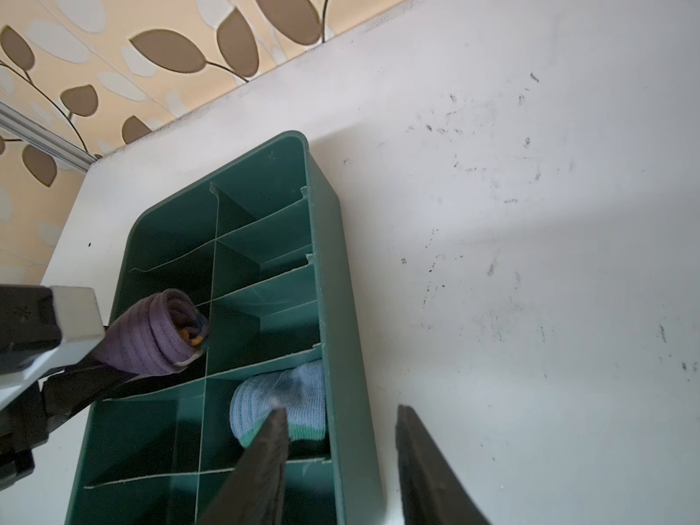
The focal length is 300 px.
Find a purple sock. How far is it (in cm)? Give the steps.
Position in the image: (155, 337)
Edge pixels: (126, 310), (177, 372)
Apparent size = sqrt((177 - 126)**2 + (372 - 310)**2) = 80 px
Actual size ~ 5.6 cm
Distance = focal length * actual size / apparent size = 300 * 5.6 / 80 = 21.0 cm
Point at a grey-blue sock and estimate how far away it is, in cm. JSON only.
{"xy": [302, 396], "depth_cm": 20.4}
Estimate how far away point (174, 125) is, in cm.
57.8
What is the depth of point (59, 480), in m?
0.365
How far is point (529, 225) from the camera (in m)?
0.228
